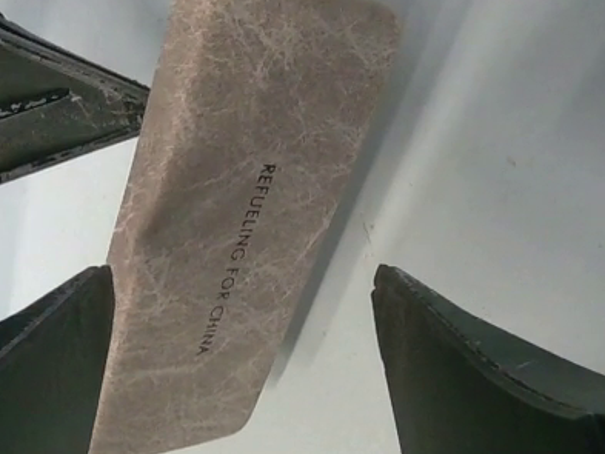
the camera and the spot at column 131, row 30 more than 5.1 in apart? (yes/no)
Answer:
Yes.
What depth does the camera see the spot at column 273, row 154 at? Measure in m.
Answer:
0.170
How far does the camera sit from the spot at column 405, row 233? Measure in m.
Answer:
0.206
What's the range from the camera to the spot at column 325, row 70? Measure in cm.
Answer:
16.4
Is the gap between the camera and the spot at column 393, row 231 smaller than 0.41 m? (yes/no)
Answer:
Yes.
